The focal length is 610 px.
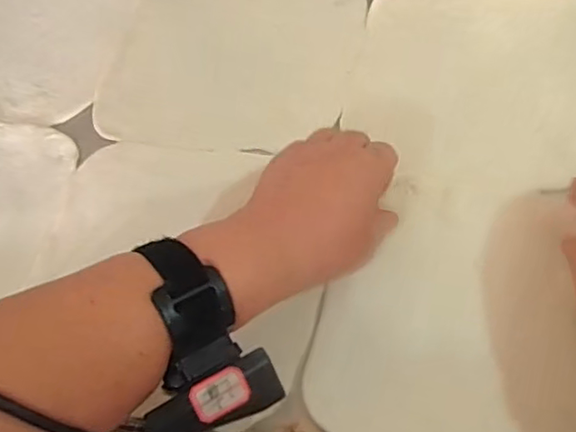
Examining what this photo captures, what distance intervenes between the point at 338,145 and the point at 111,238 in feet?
0.580

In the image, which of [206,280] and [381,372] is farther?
[381,372]

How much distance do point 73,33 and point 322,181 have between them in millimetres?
289

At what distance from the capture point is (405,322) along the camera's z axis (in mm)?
390

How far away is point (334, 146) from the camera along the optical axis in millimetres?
368

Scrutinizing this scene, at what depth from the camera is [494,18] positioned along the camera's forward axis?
0.490m

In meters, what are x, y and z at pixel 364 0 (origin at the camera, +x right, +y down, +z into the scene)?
(0.062, -0.173, 0.505)

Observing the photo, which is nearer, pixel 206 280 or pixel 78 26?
pixel 206 280

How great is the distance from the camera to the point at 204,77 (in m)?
0.479

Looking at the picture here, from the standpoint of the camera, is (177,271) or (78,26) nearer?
(177,271)

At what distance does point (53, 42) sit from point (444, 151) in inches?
12.95

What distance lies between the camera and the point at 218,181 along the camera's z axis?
1.443 feet

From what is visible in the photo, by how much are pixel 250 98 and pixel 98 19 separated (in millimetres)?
155

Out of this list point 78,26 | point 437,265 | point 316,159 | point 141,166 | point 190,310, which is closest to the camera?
point 190,310

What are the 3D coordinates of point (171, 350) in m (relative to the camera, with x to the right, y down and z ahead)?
(-0.057, 0.066, 0.297)

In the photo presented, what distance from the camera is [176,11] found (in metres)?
0.509

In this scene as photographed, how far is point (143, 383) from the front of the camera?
0.291 meters

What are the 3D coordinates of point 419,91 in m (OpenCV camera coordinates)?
(0.101, -0.094, 0.472)

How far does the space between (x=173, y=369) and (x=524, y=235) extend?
9.89 inches

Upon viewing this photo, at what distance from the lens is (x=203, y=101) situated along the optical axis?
470 millimetres

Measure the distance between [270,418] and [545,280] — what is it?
0.199 m

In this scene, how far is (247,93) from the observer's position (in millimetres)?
472

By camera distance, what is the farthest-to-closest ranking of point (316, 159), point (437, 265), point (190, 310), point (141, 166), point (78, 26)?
point (78, 26)
point (141, 166)
point (437, 265)
point (316, 159)
point (190, 310)
